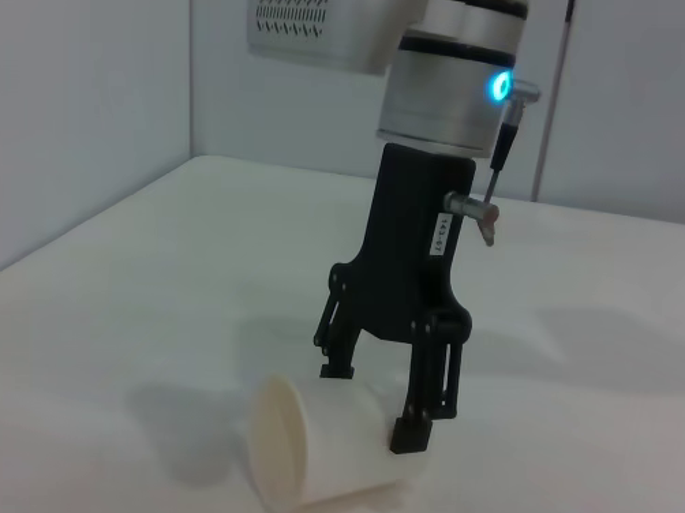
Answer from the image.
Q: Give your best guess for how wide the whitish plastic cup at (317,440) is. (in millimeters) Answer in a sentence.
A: The whitish plastic cup at (317,440) is roughly 81 millimeters across.
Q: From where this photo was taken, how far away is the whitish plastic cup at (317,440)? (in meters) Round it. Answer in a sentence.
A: Seen from the camera, the whitish plastic cup at (317,440) lies at a depth of 0.41 meters.
